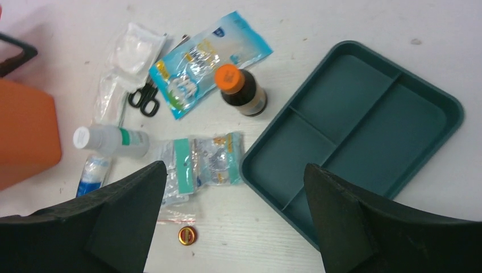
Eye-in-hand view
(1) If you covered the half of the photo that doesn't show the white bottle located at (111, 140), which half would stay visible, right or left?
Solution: left
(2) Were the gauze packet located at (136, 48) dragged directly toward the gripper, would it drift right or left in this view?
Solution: right
